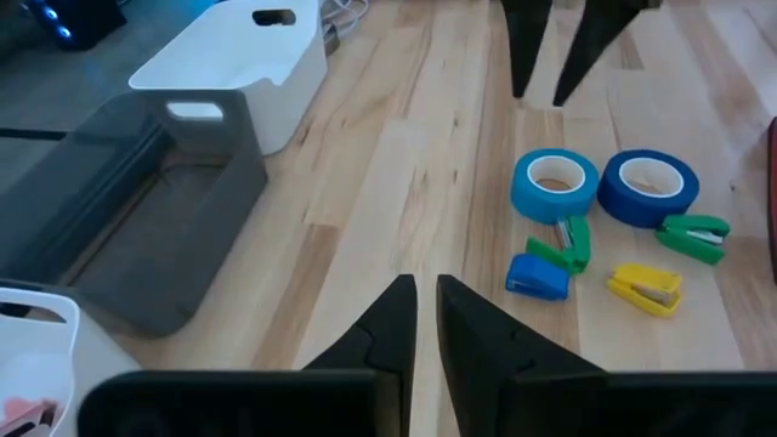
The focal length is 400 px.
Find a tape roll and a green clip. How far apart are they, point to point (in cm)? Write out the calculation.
Tape roll: at (546, 204), depth ≈ 28.8 cm
Green clip: at (692, 234), depth ≈ 26.6 cm
Difference in the image plane ≈ 9.4 cm
Depth difference = 28.8 - 26.6 = 2.2 cm
Distance = √(difference in the image plane² + depth difference²) = √(9.4² + 2.2²) = 9.7 cm
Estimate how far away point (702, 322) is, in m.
0.241
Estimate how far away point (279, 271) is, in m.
0.303
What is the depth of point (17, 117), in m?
2.297
